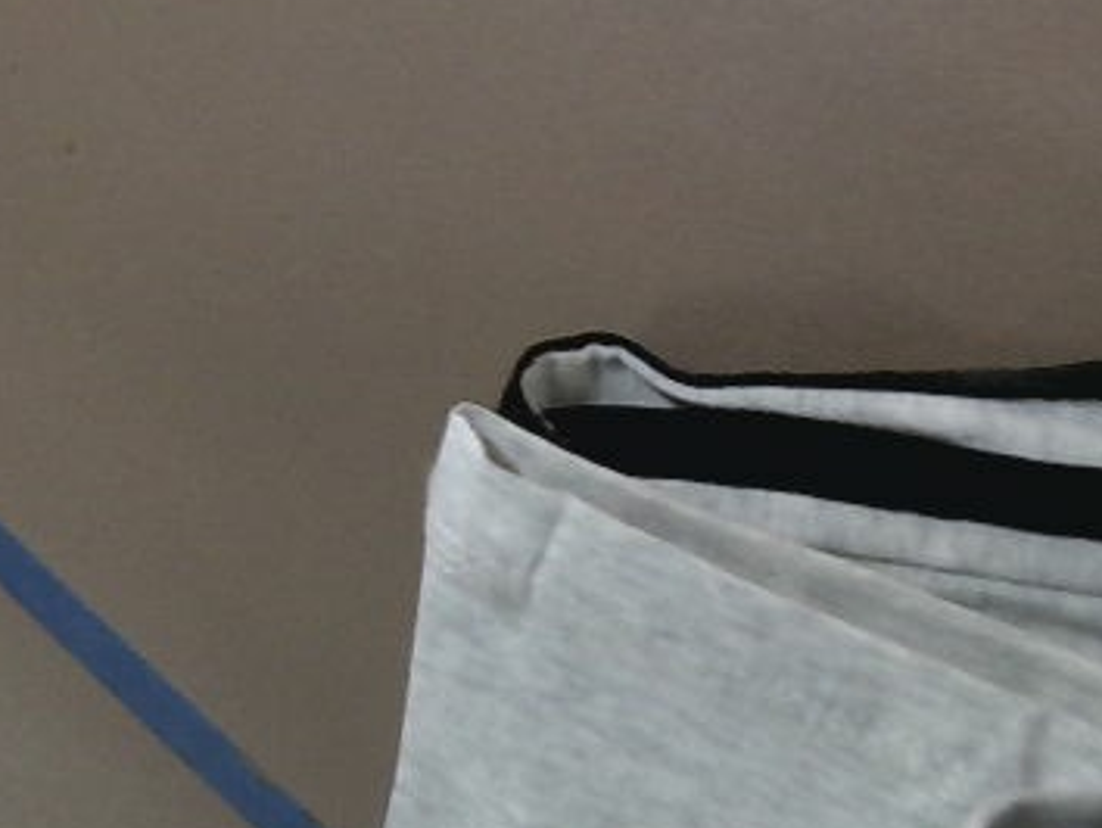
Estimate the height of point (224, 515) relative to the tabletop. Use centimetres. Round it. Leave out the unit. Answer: 0
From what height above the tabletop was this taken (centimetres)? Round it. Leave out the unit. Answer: 22
